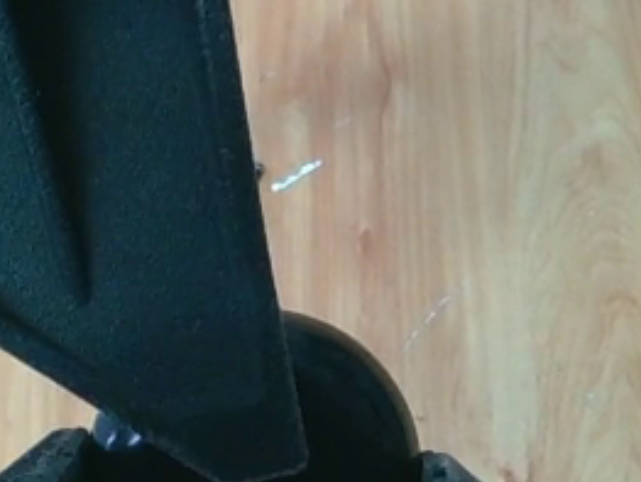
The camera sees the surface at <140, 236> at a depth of 115 mm.
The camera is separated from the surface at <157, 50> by 111 mm.
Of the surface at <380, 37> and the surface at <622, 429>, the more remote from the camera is the surface at <380, 37>.
